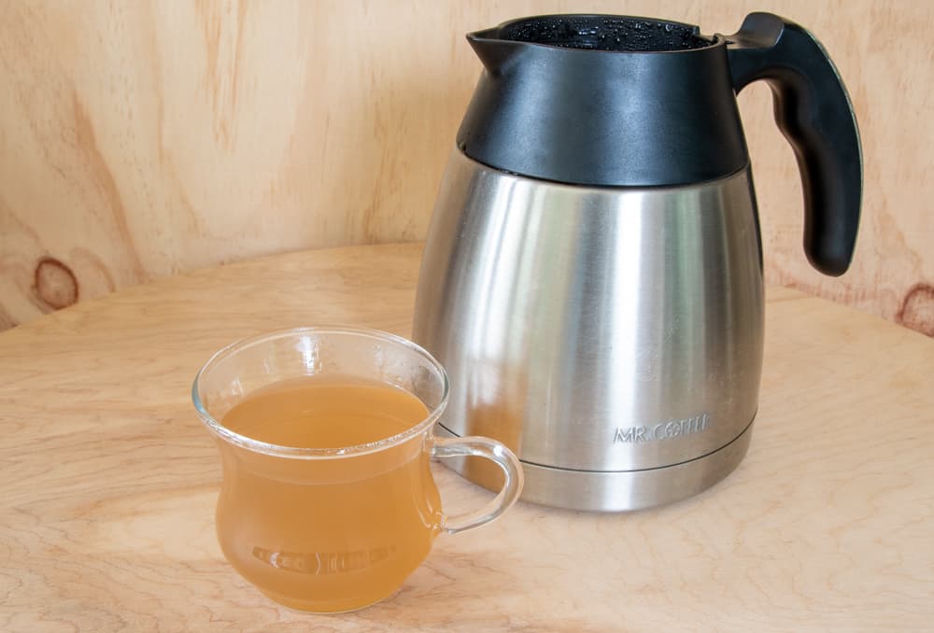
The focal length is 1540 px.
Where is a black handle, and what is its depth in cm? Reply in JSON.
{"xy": [808, 129], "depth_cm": 61.2}
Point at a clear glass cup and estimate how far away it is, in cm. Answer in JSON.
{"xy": [343, 487], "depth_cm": 52.4}
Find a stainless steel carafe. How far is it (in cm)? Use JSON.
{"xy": [623, 248], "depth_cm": 56.8}
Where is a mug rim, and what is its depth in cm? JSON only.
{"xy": [307, 451], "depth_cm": 51.2}
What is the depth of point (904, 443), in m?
0.668
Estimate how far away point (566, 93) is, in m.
0.561
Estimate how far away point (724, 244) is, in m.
0.586
